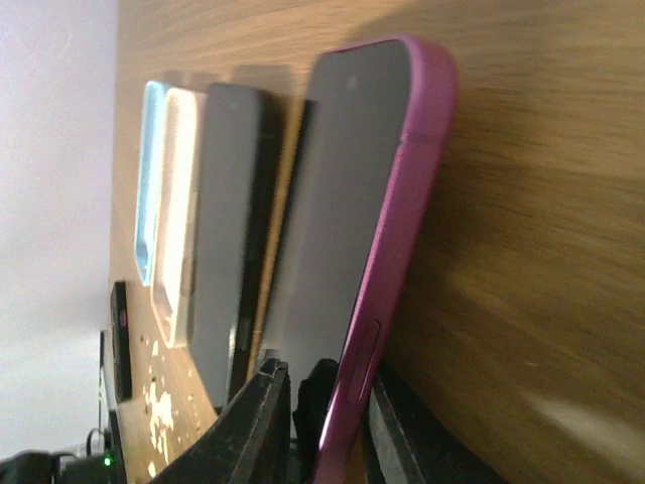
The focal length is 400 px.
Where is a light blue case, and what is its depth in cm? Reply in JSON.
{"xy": [151, 153], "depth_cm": 32.1}
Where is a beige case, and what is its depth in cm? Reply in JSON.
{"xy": [179, 115], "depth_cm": 24.7}
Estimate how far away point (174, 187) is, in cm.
26.0
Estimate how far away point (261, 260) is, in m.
0.16
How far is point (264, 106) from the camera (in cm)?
13.6
